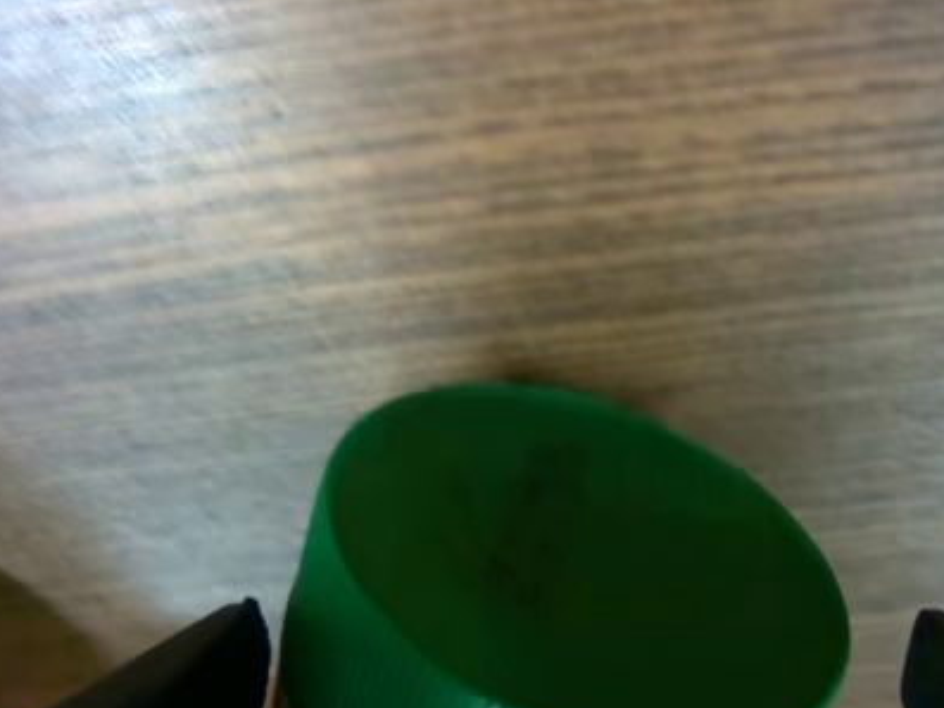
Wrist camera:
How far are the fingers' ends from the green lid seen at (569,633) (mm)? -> Around 22 millimeters to the green lid seen at (569,633).
